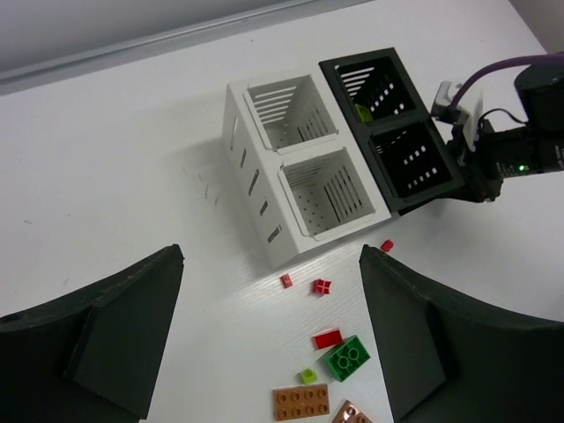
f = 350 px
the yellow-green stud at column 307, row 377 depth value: 0.406 m
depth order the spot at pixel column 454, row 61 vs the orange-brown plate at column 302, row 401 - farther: The spot at pixel column 454, row 61
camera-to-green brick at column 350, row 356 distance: 0.418 m
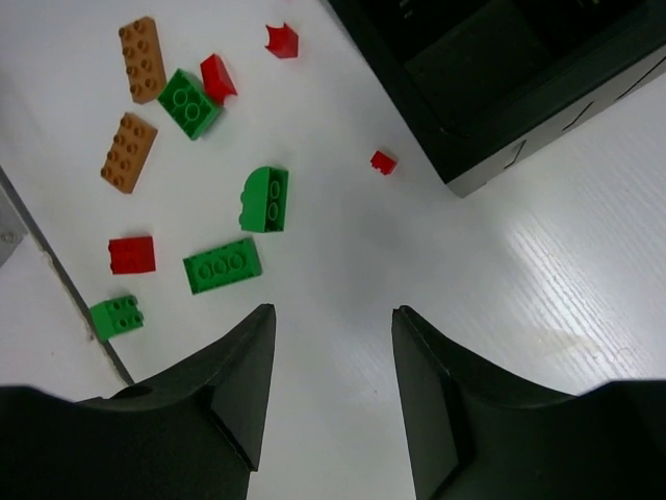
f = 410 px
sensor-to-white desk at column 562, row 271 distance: 0.260 m
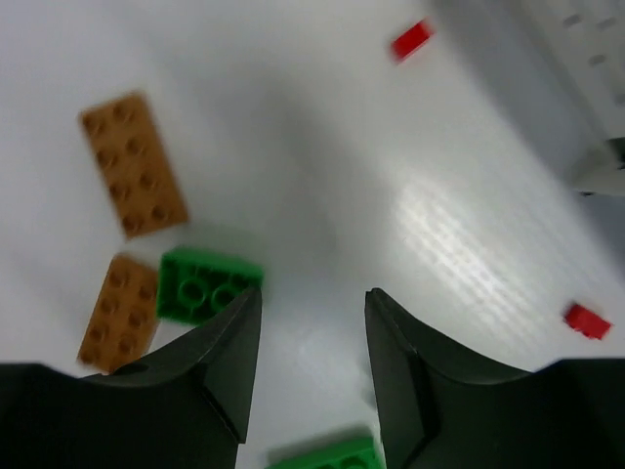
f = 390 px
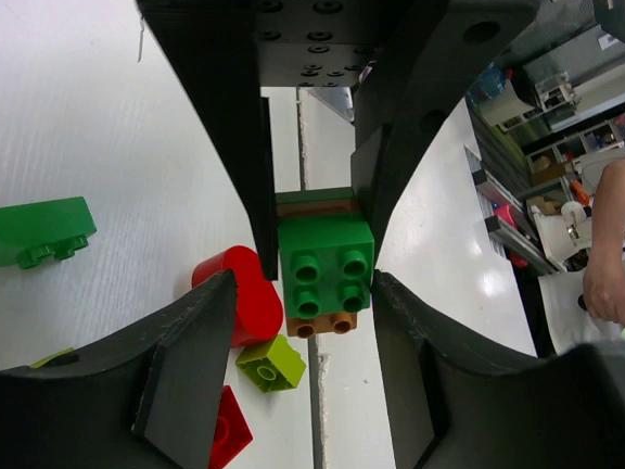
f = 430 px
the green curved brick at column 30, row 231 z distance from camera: 0.187 m
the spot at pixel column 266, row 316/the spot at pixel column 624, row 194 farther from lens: The spot at pixel column 624, row 194
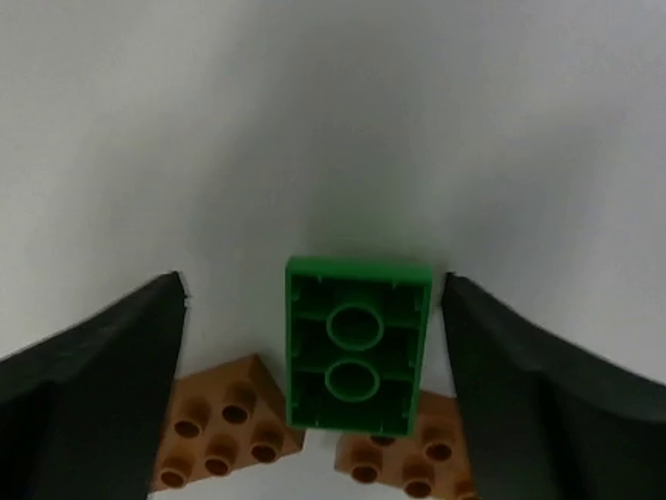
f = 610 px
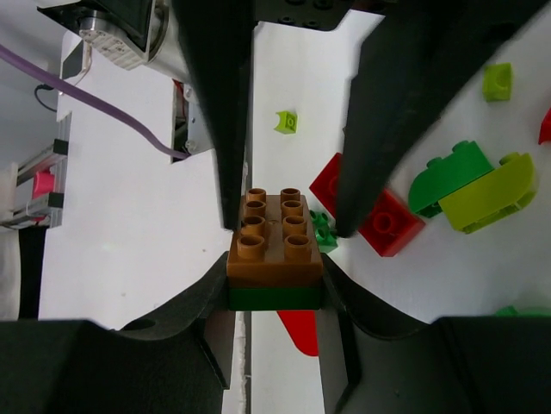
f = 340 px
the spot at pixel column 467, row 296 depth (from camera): 0.200 m
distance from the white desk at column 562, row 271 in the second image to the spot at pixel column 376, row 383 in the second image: 0.151 m
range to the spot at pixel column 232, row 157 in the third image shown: 0.184 m
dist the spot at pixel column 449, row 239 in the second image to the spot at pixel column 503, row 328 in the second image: 0.070 m
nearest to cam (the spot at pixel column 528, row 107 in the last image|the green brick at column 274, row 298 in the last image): The green brick at column 274, row 298 in the last image
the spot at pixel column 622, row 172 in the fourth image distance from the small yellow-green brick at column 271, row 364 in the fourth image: 0.873 m
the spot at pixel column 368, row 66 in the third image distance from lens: 0.171 m
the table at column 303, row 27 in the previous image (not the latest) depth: 0.127 m
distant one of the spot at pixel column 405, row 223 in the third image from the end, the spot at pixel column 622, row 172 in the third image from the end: The spot at pixel column 622, row 172 in the third image from the end
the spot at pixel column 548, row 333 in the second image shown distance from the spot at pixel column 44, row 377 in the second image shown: 0.472 m
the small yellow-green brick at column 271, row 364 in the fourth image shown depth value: 0.273 m
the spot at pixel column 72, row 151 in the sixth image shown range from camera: 0.661 m
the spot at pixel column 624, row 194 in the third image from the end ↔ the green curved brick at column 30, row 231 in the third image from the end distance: 0.972 m
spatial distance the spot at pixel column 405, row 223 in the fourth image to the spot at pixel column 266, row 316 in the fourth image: 0.311 m
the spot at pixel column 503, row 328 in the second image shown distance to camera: 0.275 m
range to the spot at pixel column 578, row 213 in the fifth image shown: 0.142 m
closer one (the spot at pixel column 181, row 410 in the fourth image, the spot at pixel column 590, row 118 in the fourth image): The spot at pixel column 181, row 410 in the fourth image
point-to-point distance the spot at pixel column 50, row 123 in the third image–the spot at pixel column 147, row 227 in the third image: 0.071 m
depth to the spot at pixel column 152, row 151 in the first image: 0.447 m
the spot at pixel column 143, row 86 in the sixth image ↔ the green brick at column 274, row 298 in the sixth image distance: 0.483 m
